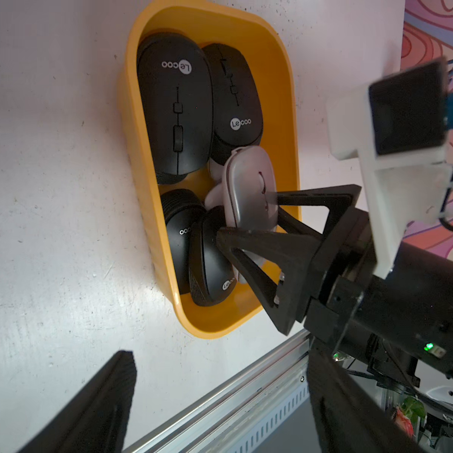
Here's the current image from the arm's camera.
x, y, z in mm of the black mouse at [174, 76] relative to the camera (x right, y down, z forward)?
(-31, -96, 177)
